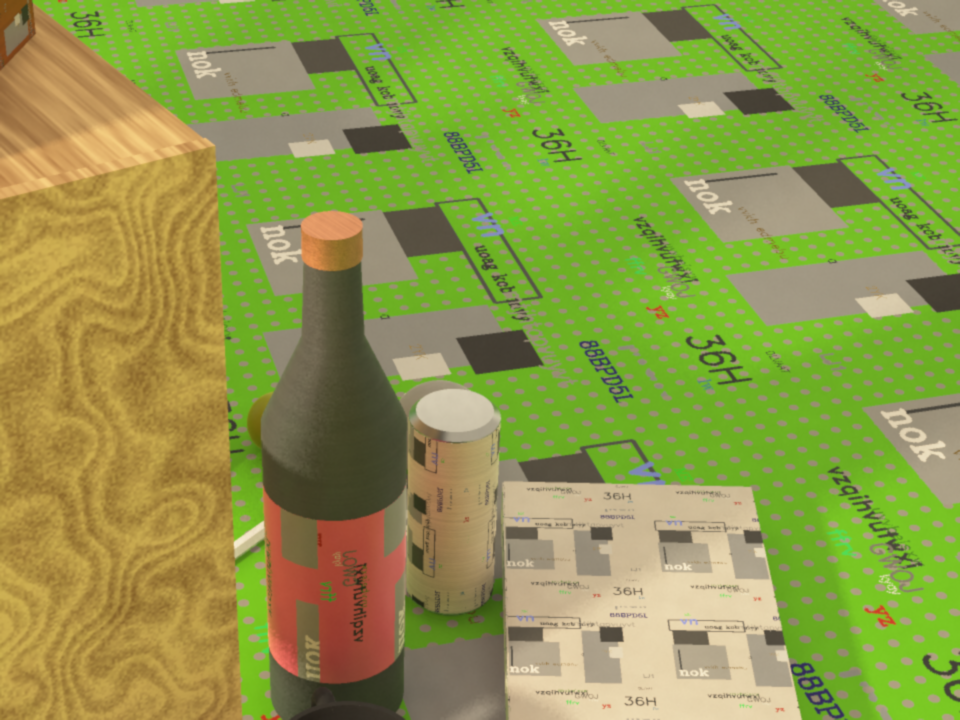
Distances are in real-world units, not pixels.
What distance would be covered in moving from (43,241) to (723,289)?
82.4 centimetres

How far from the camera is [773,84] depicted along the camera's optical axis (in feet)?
6.001

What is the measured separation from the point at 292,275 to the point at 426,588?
426 mm

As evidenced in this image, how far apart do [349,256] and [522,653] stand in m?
0.281

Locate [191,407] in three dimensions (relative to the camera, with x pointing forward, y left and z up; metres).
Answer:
(0.828, 0.127, -0.021)

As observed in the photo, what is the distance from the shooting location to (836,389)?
136.6 centimetres

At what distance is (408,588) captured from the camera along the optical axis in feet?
3.752

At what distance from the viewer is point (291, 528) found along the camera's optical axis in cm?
97.5

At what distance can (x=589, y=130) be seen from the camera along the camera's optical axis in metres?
1.727

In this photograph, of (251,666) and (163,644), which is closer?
(163,644)

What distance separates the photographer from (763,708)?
1.036 m

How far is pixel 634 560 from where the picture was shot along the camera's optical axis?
1.144 meters

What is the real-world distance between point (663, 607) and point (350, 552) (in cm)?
22.2

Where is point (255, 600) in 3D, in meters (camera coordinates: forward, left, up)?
(1.143, 0.136, -0.146)

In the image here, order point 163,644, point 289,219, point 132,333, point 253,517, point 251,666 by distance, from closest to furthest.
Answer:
point 132,333
point 163,644
point 251,666
point 253,517
point 289,219

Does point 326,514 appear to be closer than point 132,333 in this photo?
No

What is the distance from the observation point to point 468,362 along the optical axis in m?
1.381
